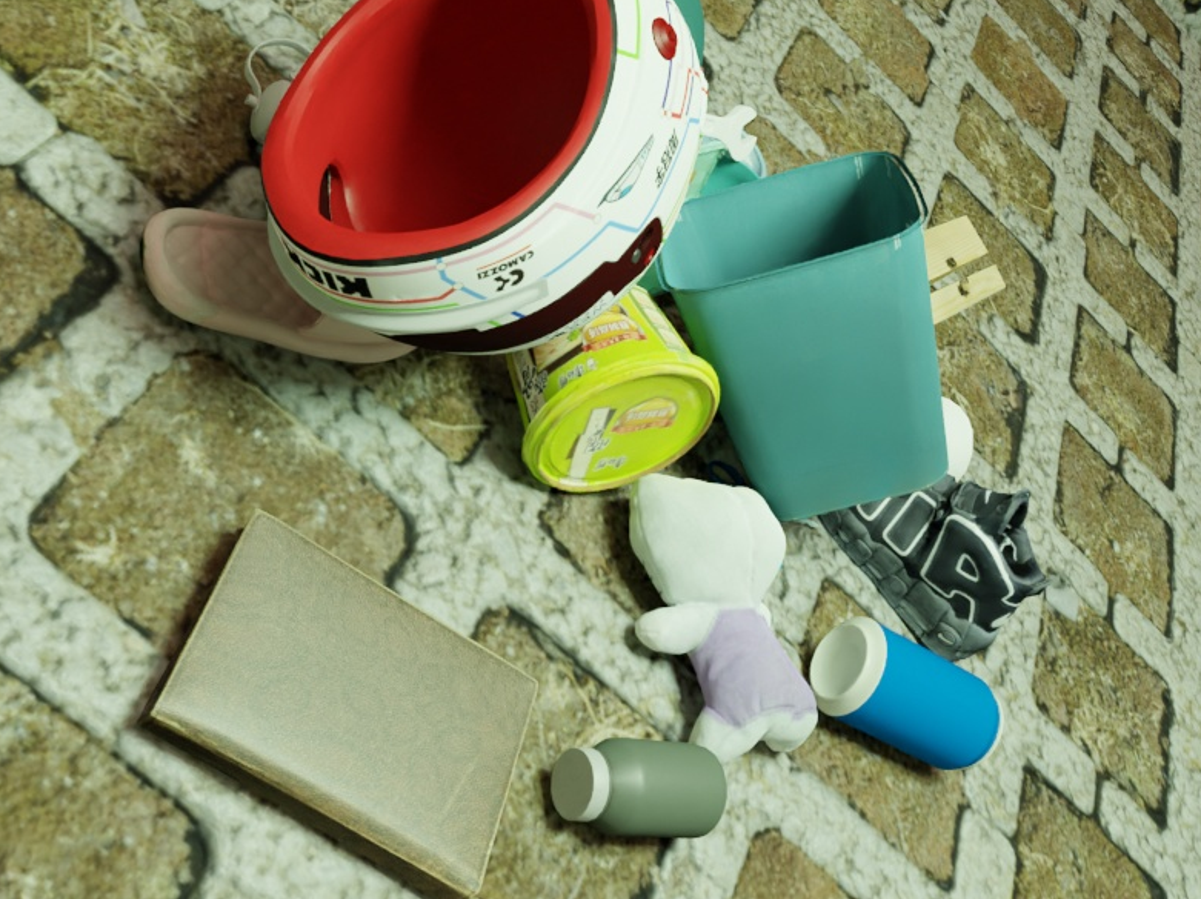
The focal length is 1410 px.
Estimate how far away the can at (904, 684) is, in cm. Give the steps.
Edges: (814, 650), (996, 740)
Actual size across the line of sight ≈ 15.6 cm
Size in pixels = √((996 - 814)² + (740 - 650)²) = 203 px
Depth = focal length · actual size / size in pixels = 1410 · 15.6 / 203 = 108.4 cm
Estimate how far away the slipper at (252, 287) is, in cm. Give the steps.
Edges: (146, 277), (412, 348)
Actual size across the line of sight ≈ 18.1 cm
Size in pixels = √((412 - 146)² + (348 - 277)²) = 275 px
Depth = focal length · actual size / size in pixels = 1410 · 18.1 / 275 = 92.8 cm
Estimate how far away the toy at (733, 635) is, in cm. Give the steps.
Edges: (678, 476), (731, 761)
Actual size across the line of sight ≈ 20.7 cm
Size in pixels = √((731 - 678)² + (761 - 476)²) = 290 px
Depth = focal length · actual size / size in pixels = 1410 · 20.7 / 290 = 100.6 cm
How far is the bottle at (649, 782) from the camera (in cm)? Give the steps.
Edges: (550, 785), (727, 791)
Actual size across the line of sight ≈ 11.2 cm
Size in pixels = √((727 - 550)² + (791 - 785)²) = 177 px
Depth = focal length · actual size / size in pixels = 1410 · 11.2 / 177 = 89.2 cm
